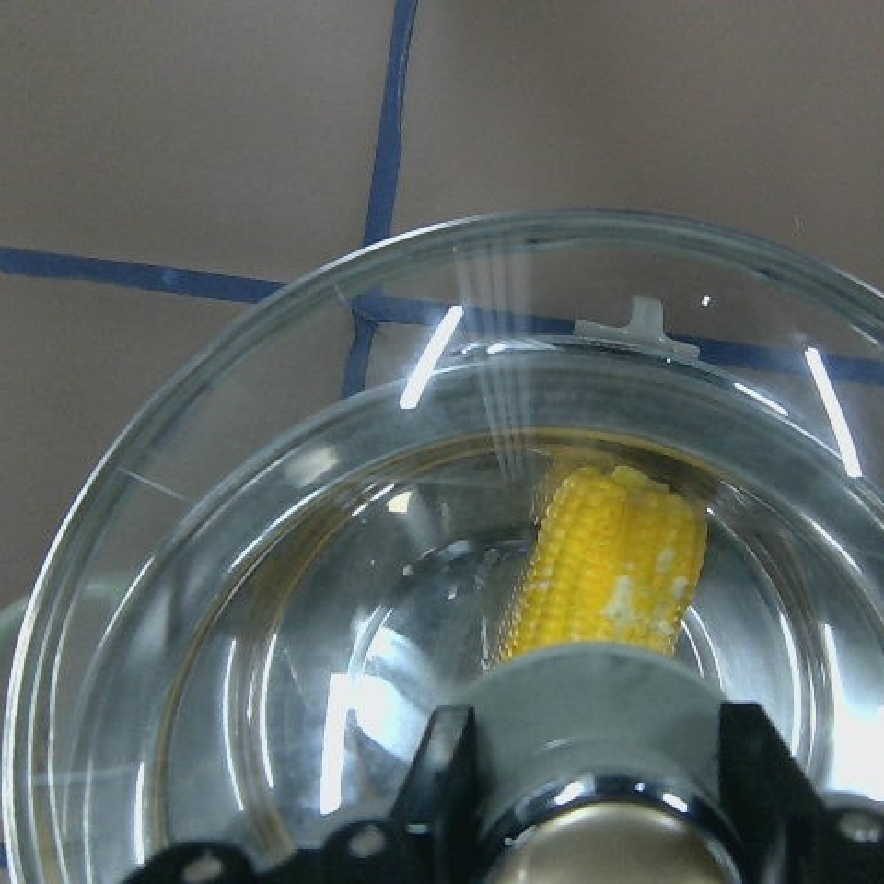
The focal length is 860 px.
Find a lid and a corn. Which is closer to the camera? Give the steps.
Lid: at (212, 553), depth ≈ 20.6 cm
Corn: at (610, 564), depth ≈ 25.2 cm
Compare the depths: 20.6 < 25.2
Closer to the camera: lid
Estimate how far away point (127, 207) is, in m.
0.336
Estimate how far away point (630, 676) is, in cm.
15.1
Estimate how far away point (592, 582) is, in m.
0.253
